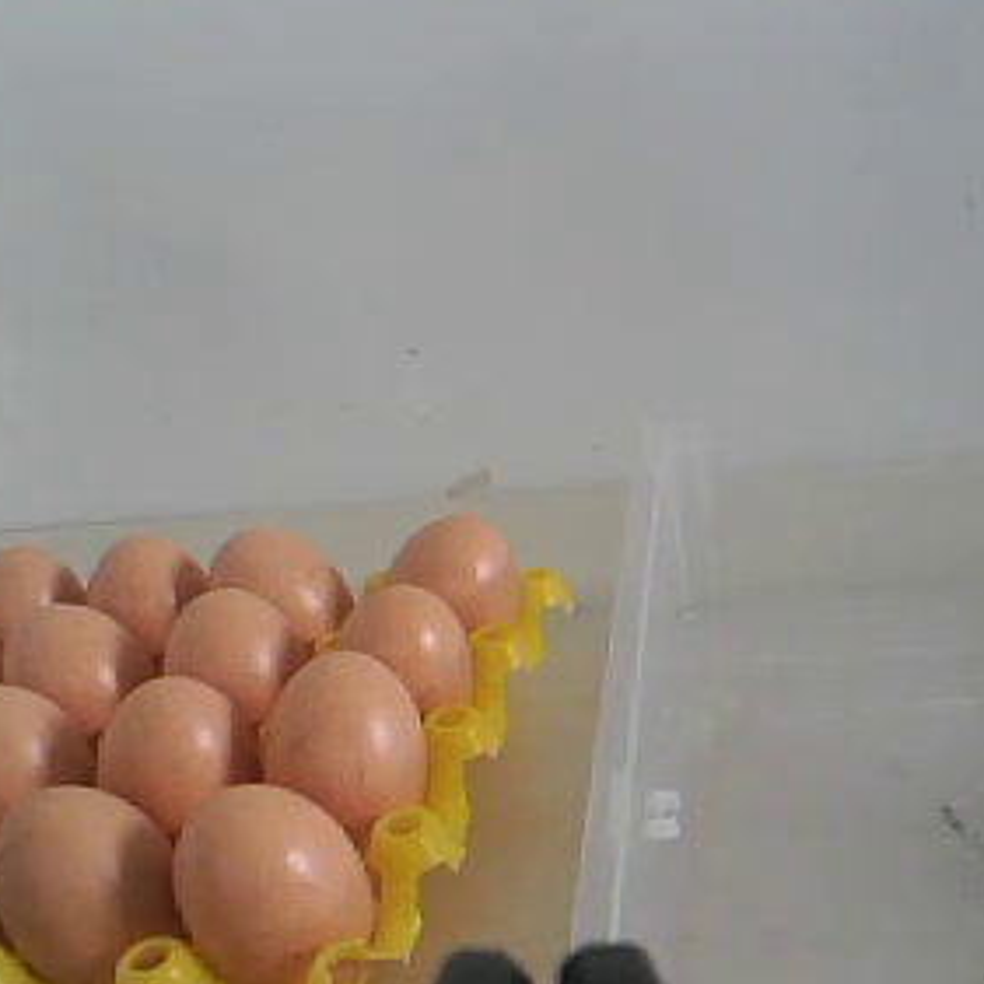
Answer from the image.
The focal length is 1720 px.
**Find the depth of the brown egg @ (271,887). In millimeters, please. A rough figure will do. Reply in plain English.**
The camera is 398 mm from the brown egg @ (271,887).

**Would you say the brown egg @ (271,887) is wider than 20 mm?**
yep

